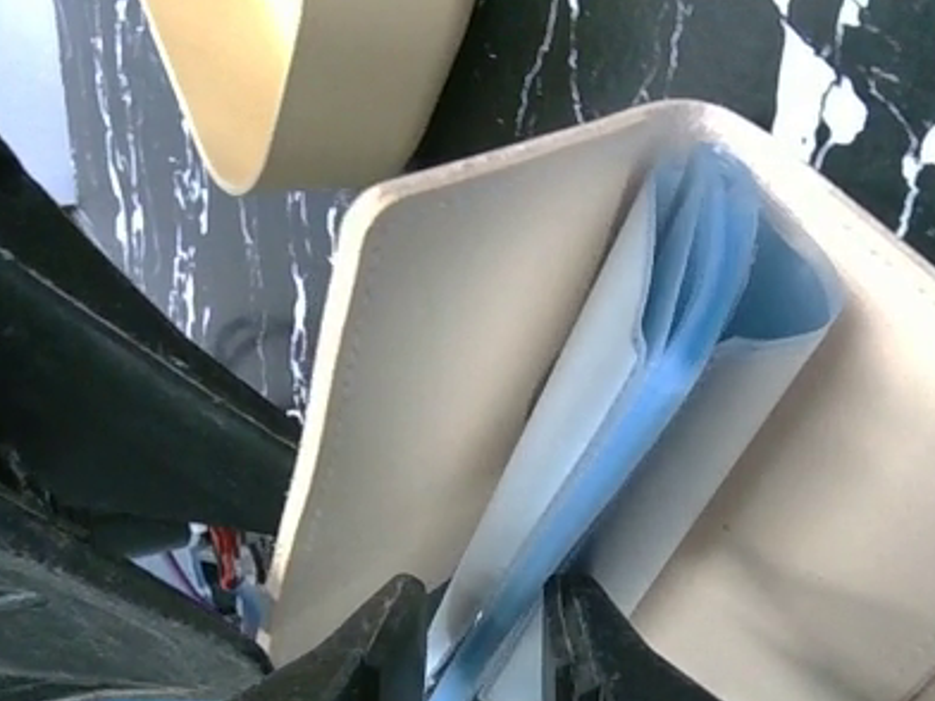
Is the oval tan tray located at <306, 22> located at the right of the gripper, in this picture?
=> No
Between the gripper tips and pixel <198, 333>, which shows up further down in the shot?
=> The gripper tips
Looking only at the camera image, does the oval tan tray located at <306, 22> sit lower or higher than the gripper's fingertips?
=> Higher
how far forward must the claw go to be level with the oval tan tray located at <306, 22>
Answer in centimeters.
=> Approximately 9.8 cm
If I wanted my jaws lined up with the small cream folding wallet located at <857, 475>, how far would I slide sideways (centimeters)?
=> Right: 5.5 cm
